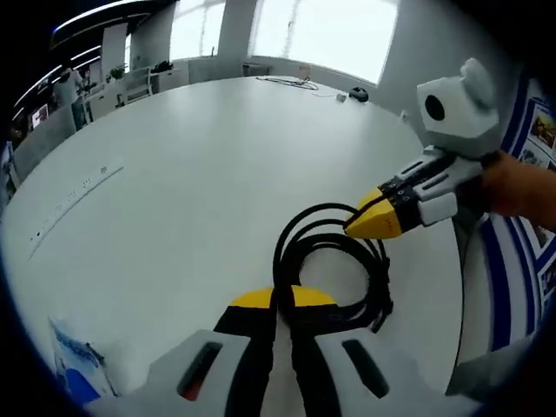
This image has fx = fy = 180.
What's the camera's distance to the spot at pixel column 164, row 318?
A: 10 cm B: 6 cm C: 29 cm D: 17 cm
A
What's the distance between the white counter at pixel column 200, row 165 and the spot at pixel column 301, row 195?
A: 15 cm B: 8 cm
A
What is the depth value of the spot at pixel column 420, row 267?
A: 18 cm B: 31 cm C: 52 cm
A
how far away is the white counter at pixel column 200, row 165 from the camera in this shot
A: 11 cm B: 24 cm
B
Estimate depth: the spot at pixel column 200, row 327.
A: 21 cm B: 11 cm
B
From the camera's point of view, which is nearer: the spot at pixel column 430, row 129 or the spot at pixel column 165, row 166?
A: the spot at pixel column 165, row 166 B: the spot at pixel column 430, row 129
B
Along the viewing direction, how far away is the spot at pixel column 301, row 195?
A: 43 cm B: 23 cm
B
